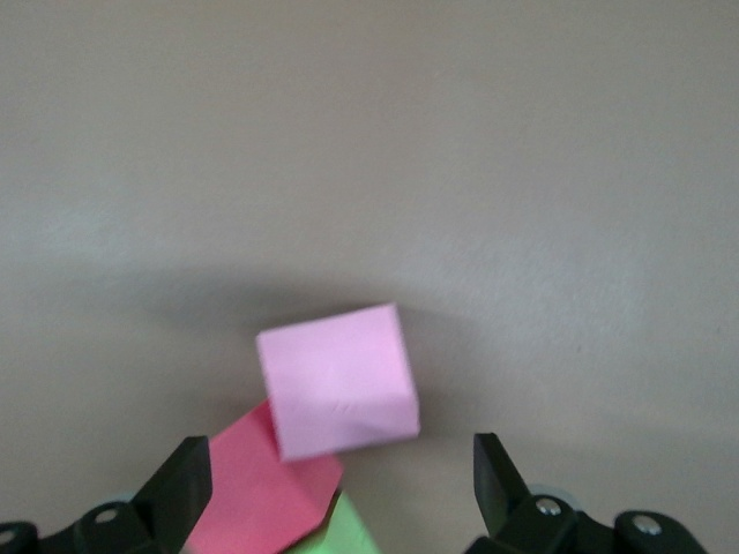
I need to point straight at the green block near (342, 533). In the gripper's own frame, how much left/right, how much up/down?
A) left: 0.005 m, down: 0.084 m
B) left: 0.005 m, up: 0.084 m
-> A)
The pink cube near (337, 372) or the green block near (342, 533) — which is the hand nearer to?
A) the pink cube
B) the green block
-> A)
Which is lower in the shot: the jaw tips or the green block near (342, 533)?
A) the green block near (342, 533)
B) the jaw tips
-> A)
